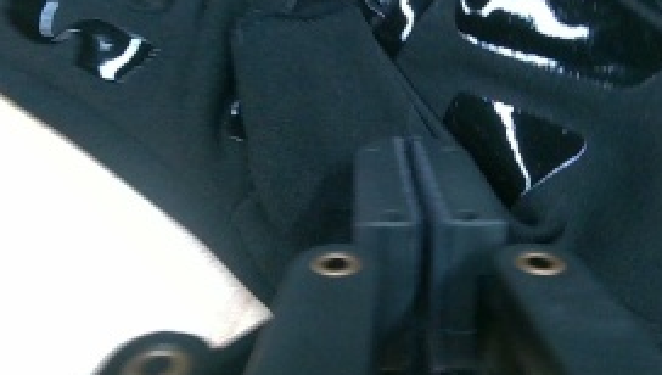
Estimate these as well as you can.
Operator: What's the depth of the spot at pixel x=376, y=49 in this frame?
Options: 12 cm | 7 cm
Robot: 12 cm
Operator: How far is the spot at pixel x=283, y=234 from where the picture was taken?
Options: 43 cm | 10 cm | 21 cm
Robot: 10 cm
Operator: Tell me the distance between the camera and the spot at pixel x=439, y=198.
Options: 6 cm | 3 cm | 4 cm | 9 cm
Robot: 9 cm
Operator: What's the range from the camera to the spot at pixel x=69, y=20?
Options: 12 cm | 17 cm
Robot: 12 cm
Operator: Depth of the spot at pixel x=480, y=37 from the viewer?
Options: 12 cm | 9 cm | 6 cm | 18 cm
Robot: 12 cm
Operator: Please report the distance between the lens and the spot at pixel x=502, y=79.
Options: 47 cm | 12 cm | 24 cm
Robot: 12 cm
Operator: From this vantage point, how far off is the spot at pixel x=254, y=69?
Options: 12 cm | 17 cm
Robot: 12 cm
